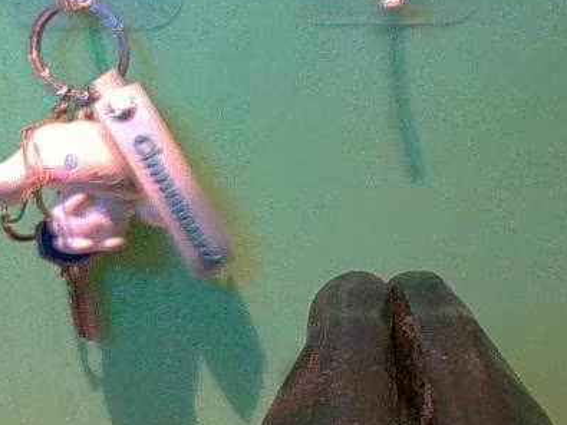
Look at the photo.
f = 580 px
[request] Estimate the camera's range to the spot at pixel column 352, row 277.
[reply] 93 mm
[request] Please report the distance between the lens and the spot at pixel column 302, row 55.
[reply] 182 mm
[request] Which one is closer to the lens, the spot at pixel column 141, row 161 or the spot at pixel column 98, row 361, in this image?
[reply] the spot at pixel column 141, row 161
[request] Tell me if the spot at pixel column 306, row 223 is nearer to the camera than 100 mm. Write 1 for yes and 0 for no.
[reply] 0
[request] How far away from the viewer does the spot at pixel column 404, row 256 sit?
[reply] 200 mm
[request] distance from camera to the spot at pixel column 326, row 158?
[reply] 191 mm
